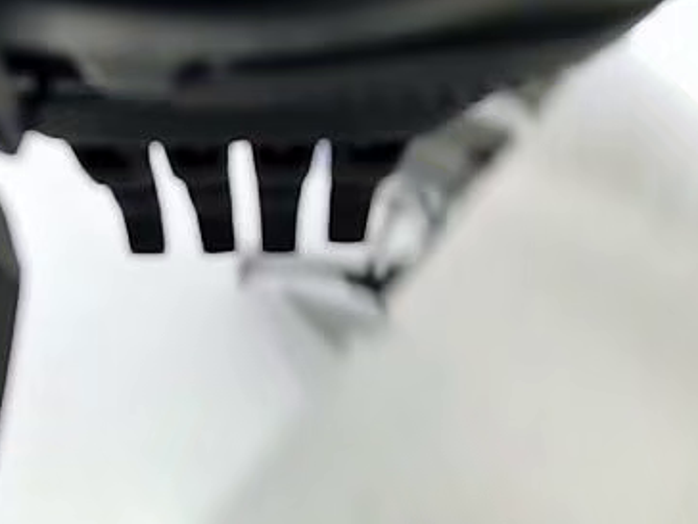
Please report the distance between the lens and the surface at (361, 139). Round it. Tell me briefly.
9 cm from the camera.

Could you figure out which of the surface at (422, 116) and the surface at (693, 4) is farther away? Tell me briefly.
Probably the surface at (693, 4).

Depth of the surface at (4, 152) from the viewer? Round it. Tell me briefly.
Estimated at 7 cm.

Camera distance of the surface at (140, 114)? Round it. Tell me briefly.
Around 7 cm.

